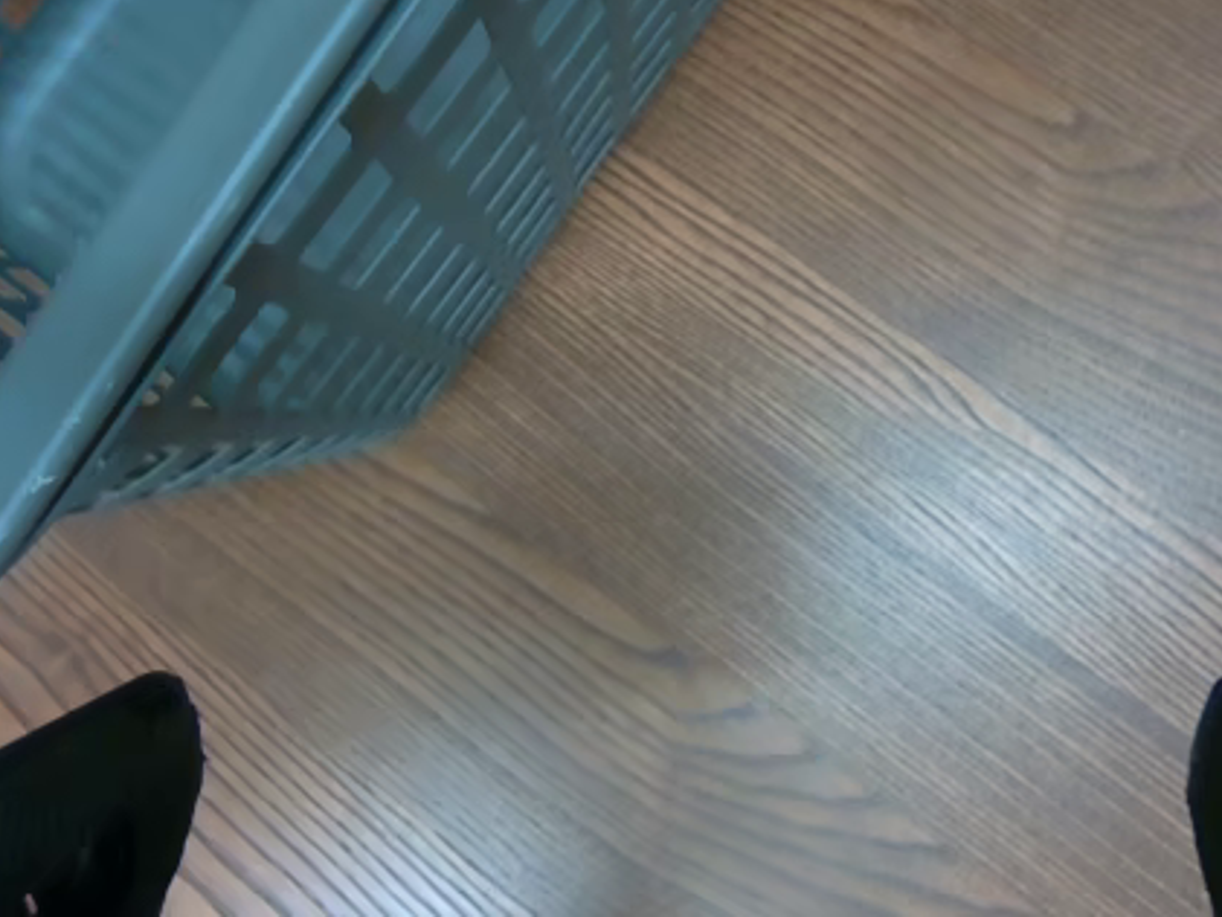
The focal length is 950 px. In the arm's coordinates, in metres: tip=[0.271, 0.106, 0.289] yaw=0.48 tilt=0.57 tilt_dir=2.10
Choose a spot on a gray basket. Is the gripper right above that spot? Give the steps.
Gray basket: at (222, 88)
Going straight down, the gripper lands at: (698, 564)
Error right in the picture ≈ -0.070 m
Error up in the picture ≈ 0.084 m
Picture right, in the arm's axes = (cos(yaw), sin(yaw)) = (cos(0.48), sin(0.48)) = (0.887, 0.462)
Picture up, in the arm's axes = (-sin(yaw), cos(yaw)) = (-0.462, 0.887)
Move = error right × picture right + error up × picture up = -0.070 × (0.887, 0.462) + 0.084 × (-0.462, 0.887) = (-0.101, 0.042) m
Goal = tip + move = (0.271, 0.106) + (-0.101, 0.042) = (0.170, 0.148) m
Distance to move = √((-0.101)² + 0.042²) = 0.109 m
Lined up (within 0.02 m)? 0.109 ≥ 0.02, so no
